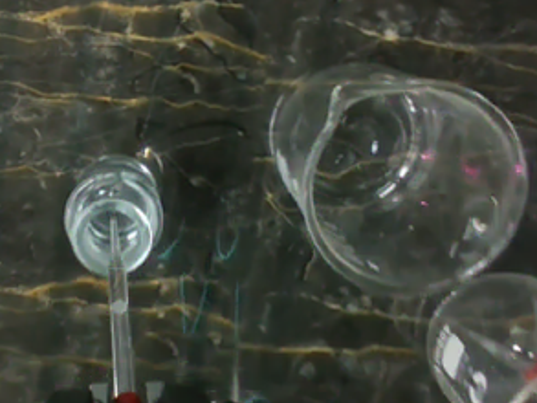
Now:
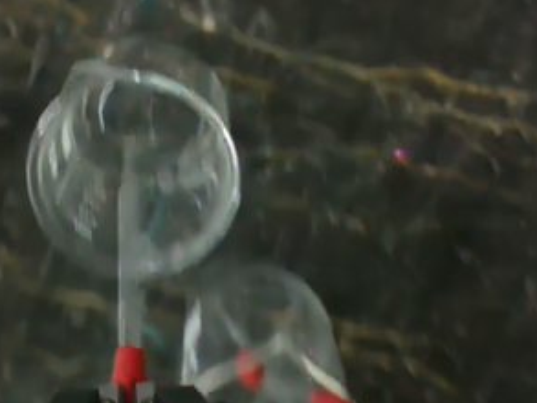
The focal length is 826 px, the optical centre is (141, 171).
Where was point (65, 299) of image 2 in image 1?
[290, 350]
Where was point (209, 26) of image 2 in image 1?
[392, 37]
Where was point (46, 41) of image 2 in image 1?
[231, 90]
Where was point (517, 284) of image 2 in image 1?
out of view
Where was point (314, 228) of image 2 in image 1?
[533, 218]
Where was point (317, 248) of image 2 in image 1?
out of view
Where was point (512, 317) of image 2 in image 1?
out of view
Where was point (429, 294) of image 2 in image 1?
out of view
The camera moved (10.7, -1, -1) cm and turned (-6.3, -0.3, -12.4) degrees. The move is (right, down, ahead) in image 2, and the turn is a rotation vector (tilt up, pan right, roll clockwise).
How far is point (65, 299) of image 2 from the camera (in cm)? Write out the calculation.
Same point in image 1: (290, 350)
Lens distortion: small
With the camera's turn undone = (290, 350) rotated by (6.3, 0.3, 12.4) degrees = (260, 285)
Disparity in x = 260 − 65 = 195 px
Pixels from centre = 260 − 141 = 119 px
Depth = (focal length × move right − pixels from centre × move ahead) ÷ disparity = (826 × 10.7 − 119 × (-1)) ÷ 195 = (8838.2 − (-119)) ÷ 195 = 8957.2 ÷ 195 = 45.9 cm
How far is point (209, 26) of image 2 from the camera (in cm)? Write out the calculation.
Same point in image 1: (392, 37)
Lens distortion: small
With the camera's turn undone = (392, 37) rotated by (6.3, 0.3, 12.4) degrees = (435, 2)
Disparity in x = 435 − 209 = 226 px
Pixels from centre = 435 − 141 = 294 px
Depth = (focal length × move right − pixels from centre × move ahead) ÷ disparity = (826 × 10.7 − 294 × (-1)) ÷ 226 = (8838.2 − (-294)) ÷ 226 = 9132.2 ÷ 226 = 40.4 cm
